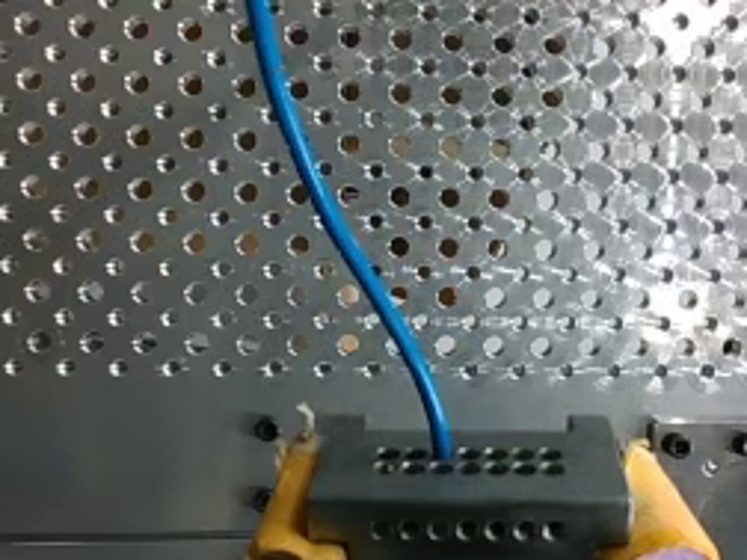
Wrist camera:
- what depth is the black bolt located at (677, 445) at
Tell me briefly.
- Maybe 37 cm.
